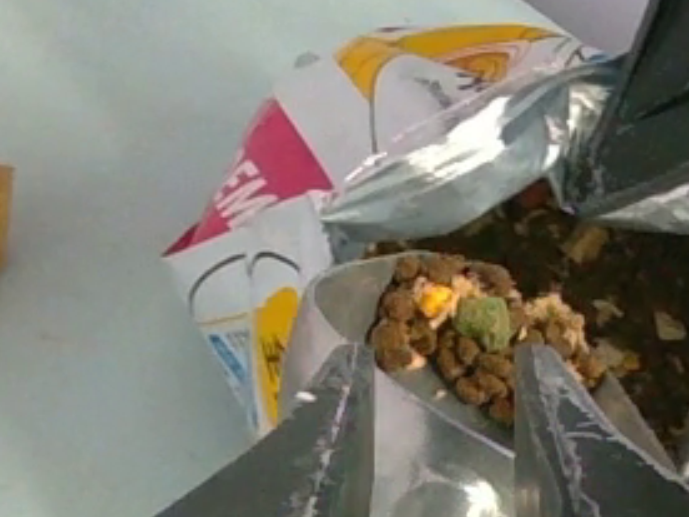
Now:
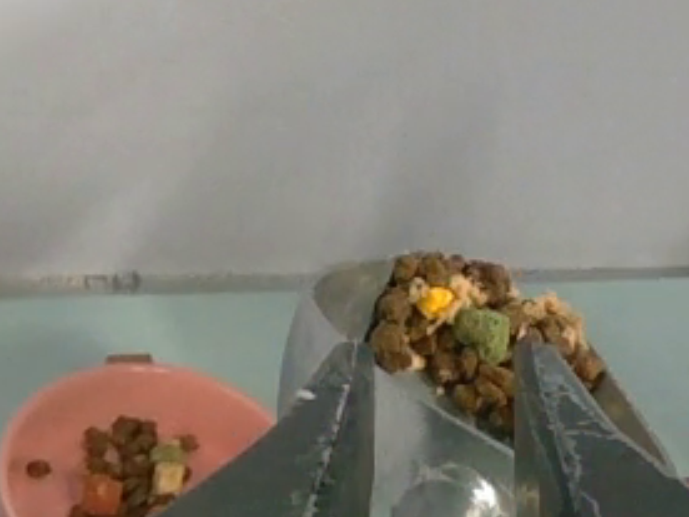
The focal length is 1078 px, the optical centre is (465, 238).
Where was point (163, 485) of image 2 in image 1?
out of view
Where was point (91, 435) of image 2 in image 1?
out of view
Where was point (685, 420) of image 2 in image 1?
hidden
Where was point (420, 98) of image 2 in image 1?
out of view
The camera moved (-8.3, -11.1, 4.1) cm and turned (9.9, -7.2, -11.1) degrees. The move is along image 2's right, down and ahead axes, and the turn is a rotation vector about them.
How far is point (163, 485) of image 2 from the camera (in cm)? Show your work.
Same point in image 1: out of view, so can't triangulate
Estimated depth ≈ 43.7 cm
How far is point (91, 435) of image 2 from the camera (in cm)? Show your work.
Same point in image 1: out of view, so can't triangulate
Estimated depth ≈ 45.1 cm
